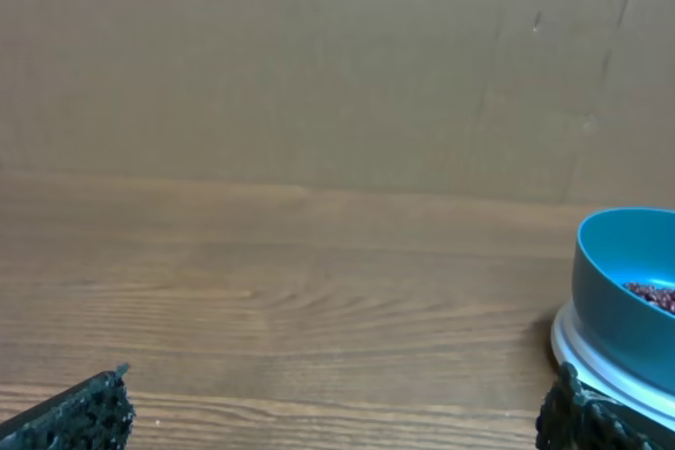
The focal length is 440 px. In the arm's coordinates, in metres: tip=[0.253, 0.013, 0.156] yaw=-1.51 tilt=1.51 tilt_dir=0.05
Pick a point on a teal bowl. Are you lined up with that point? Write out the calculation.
Teal bowl: pixel (660, 247)
Where the gripper would land if it went straight down: below the image
Offset right in the image ≈ 0.269 m
Offset up in the image ≈ 0.244 m
Image right, in the arm's axes = (cos(yaw), sin(yaw)) = (cos(-1.51), sin(-1.51)) = (0.061, -0.998)
Image up, in the arm's axes = (-sin(yaw), cos(yaw)) = (0.998, 0.061)
Move = offset right × image right + offset up × image up = 0.269 × (0.061, -0.998) + 0.244 × (0.998, 0.061) = (0.260, -0.254) m
Target = tip + move = (0.253, 0.013) + (0.260, -0.254) = (0.513, -0.241) m
Length of the move = √(0.260² + (-0.254)²) = 0.363 m
Lined up (within 0.02 m)? 0.363 ≥ 0.02, so no
